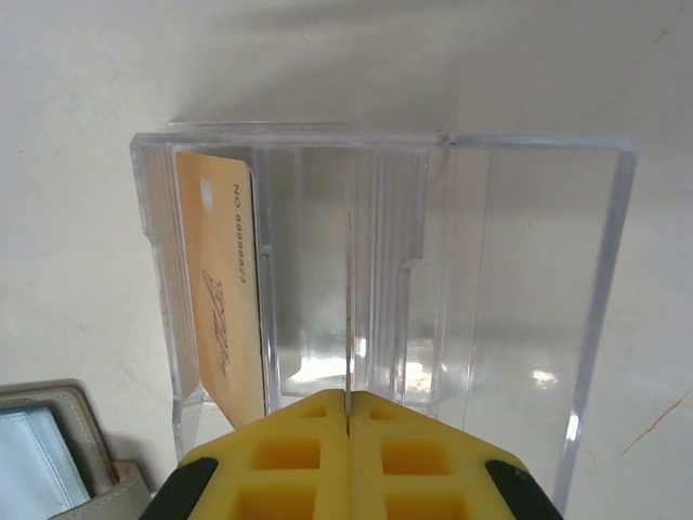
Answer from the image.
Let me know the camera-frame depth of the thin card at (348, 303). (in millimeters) ~151 mm.
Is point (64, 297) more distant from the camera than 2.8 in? Yes.
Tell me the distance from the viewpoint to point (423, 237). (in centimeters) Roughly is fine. ~14 cm.
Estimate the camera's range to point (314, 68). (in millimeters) ~130 mm.
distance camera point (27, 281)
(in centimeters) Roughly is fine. ~17 cm.
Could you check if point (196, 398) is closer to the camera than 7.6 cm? No.
